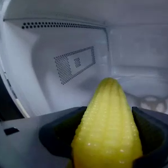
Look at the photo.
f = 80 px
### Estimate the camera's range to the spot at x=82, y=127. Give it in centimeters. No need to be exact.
~8 cm.

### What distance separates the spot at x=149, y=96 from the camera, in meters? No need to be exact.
~0.16 m.

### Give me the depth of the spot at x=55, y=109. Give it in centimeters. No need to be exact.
~13 cm.

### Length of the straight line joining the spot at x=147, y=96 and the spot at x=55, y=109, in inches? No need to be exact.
~8 in.

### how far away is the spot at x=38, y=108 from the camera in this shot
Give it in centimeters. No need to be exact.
~10 cm.

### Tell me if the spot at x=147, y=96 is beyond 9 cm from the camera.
Yep.

